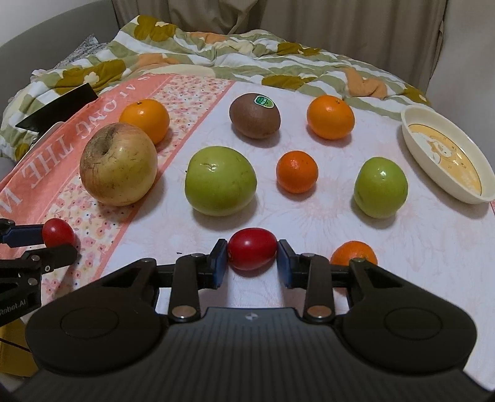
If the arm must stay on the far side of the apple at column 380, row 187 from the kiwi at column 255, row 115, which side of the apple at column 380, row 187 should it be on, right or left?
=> right
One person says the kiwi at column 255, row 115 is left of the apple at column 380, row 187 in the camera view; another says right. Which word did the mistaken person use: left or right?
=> right
